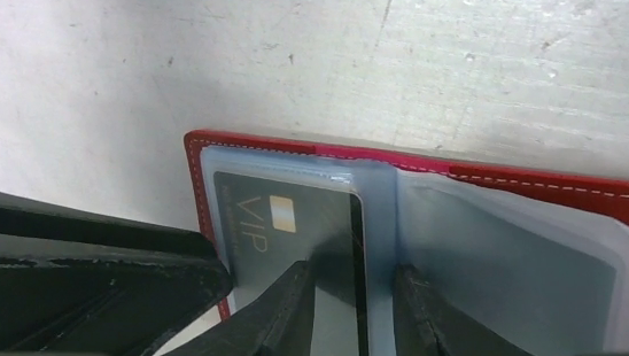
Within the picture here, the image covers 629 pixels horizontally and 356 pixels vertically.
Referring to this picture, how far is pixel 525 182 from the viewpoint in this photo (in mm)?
116

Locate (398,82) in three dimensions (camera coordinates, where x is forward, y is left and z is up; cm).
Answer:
(13.1, -2.3, 2.5)

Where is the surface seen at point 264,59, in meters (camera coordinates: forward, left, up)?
(0.157, 0.015, 0.036)

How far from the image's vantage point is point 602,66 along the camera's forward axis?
0.332ft

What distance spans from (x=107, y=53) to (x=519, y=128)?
0.524 feet

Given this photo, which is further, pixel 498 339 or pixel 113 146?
pixel 113 146

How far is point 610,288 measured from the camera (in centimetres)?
10.8

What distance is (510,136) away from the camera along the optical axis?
0.386ft

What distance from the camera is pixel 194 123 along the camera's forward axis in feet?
0.610

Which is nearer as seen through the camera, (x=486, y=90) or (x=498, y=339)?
(x=498, y=339)

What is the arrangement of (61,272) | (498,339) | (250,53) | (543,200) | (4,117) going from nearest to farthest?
(498,339) < (543,200) < (61,272) < (250,53) < (4,117)

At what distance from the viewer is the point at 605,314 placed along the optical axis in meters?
0.110

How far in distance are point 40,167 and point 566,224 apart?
0.836 feet

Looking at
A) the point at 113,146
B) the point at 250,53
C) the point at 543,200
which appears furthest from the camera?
the point at 113,146

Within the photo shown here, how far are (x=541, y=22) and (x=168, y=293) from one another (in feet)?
0.420

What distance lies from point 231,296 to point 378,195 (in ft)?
0.246

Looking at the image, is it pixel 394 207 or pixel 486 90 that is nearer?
pixel 486 90

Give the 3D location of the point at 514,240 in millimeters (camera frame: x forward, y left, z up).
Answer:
(119, -50, -16)

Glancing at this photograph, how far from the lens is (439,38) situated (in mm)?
121

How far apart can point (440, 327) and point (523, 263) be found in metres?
0.043

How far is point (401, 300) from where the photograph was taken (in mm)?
121

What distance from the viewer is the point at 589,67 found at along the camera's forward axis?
4.05 inches

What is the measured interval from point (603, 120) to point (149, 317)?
13.7cm
